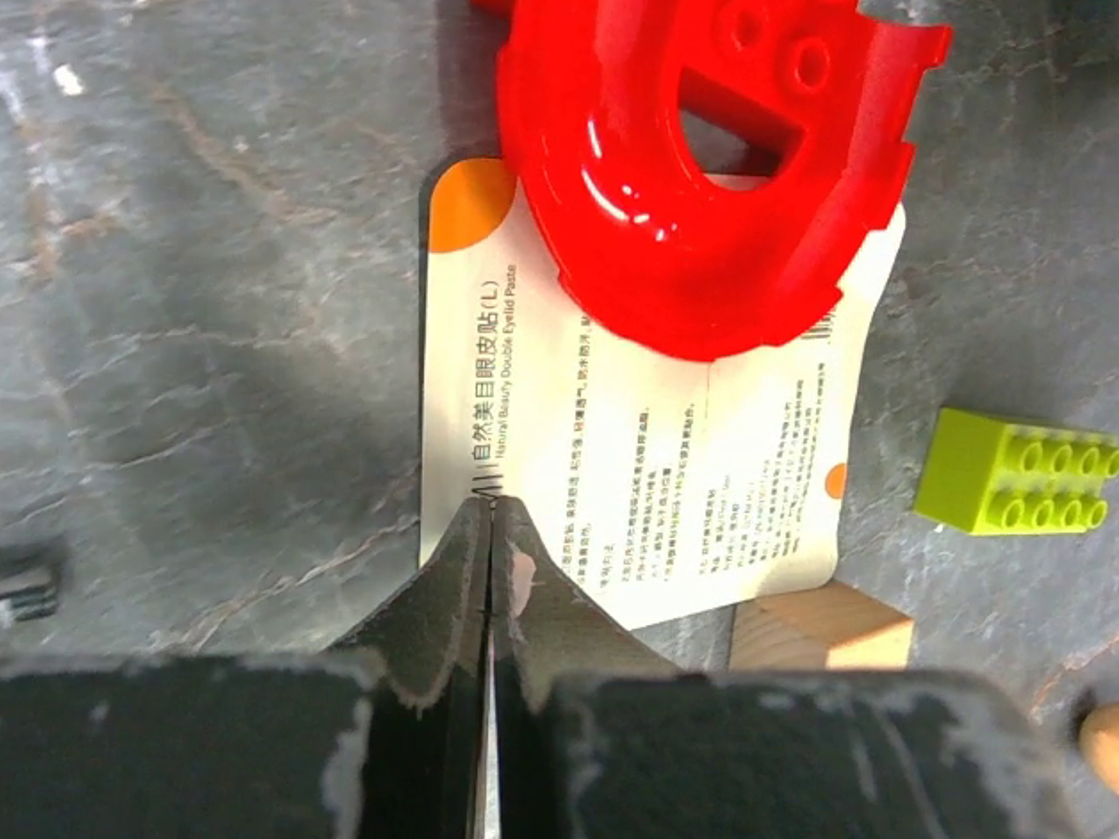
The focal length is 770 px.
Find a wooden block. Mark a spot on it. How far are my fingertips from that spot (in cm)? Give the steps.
Where the fingertips would meet: pixel (490, 517), depth ≈ 14.9 cm
Wooden block: pixel (825, 627), depth ≈ 18.0 cm
Forward = object depth - fingertip depth = 18.0 - 14.9 = 3.1 cm
Right of the fingertips ≈ 7.8 cm
Down from the fingertips ≈ 3.0 cm
Total distance = √(forward² + right² + down²) = √(3.1² + 7.8² + 3.0²) = 8.9 cm
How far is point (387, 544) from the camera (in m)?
0.14
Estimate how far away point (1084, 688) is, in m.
0.32
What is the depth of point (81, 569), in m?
0.12
